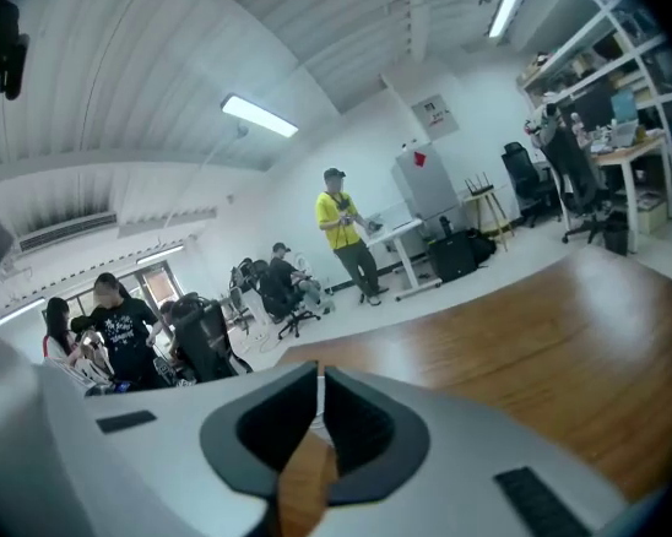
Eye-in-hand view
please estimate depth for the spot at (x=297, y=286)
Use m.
Estimated at 2.61 m.
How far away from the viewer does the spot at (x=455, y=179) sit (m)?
It's roughly 2.22 m from the lens.
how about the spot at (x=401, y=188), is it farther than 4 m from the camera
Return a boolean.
False
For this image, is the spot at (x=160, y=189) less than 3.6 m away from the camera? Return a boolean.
True
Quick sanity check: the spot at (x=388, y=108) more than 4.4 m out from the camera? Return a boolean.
False
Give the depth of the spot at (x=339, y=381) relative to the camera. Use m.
The camera is 0.09 m from the spot at (x=339, y=381).
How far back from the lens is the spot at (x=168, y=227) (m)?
About 2.84 m.
